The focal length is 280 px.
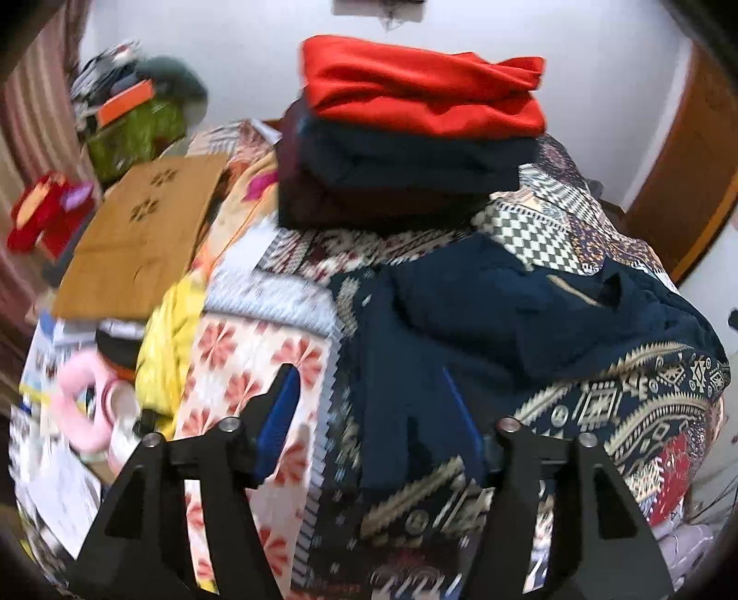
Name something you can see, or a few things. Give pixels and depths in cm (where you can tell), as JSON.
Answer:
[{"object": "pink plush toy", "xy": [79, 406]}, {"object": "navy garment", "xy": [485, 333]}, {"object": "cardboard box", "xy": [139, 231], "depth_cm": 40.6}]

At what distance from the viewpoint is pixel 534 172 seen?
50.7cm

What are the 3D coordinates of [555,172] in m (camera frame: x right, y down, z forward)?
(0.480, -0.328, 0.568)

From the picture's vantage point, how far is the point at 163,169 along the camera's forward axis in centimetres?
54.4

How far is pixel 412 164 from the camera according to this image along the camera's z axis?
0.222 m

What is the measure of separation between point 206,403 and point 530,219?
0.458 metres

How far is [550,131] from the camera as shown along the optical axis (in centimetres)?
122.9

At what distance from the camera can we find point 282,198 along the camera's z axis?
267 mm

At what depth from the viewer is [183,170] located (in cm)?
54.5

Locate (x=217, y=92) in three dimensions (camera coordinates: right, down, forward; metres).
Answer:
(-0.811, -1.089, 1.032)

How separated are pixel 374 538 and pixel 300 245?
261mm

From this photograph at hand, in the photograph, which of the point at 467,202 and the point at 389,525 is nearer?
the point at 389,525

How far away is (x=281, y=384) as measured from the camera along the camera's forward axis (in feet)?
0.319

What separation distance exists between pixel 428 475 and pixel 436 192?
243 millimetres

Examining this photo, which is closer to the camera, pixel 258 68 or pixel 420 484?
pixel 420 484

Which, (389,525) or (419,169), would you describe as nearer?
(389,525)

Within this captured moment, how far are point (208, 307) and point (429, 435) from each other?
206mm

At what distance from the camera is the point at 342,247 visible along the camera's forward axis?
0.303m
